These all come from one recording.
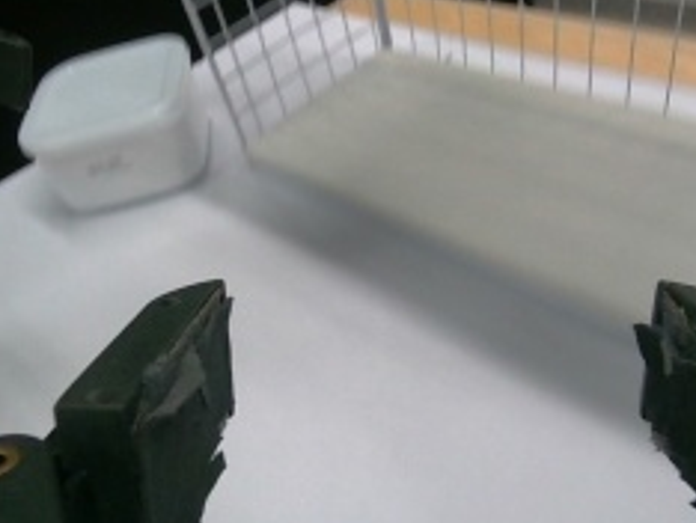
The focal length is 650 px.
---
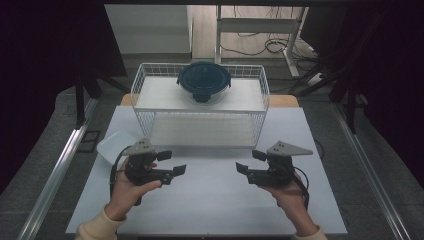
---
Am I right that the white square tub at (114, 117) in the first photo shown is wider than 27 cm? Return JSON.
{"estimate": false}
